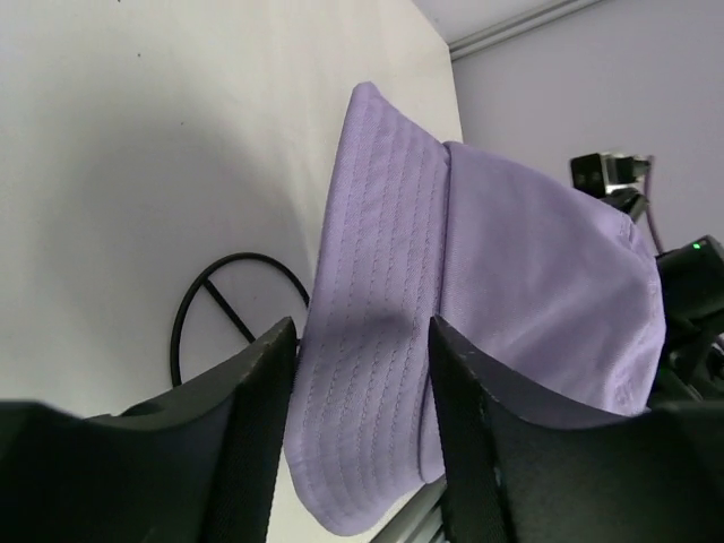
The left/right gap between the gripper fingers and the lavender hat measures 37mm right.
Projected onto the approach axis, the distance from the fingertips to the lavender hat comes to 49mm.
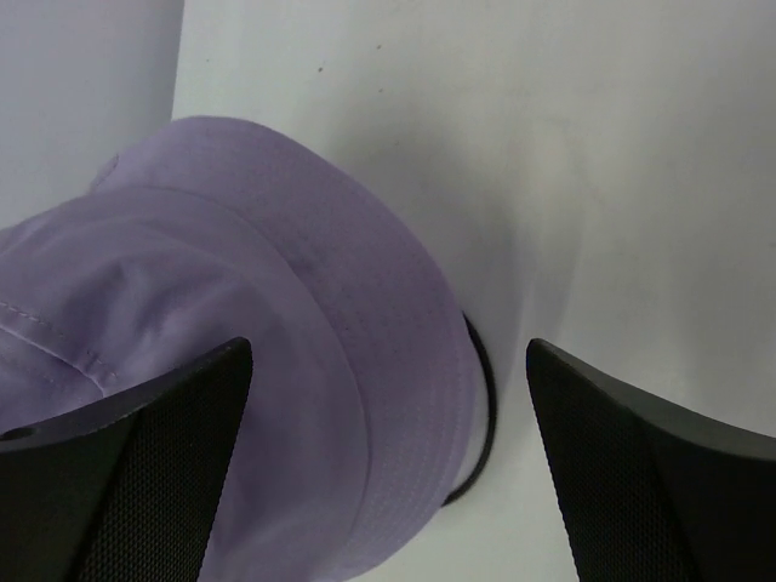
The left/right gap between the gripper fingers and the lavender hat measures 64mm left.
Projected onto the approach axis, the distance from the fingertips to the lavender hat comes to 46mm.
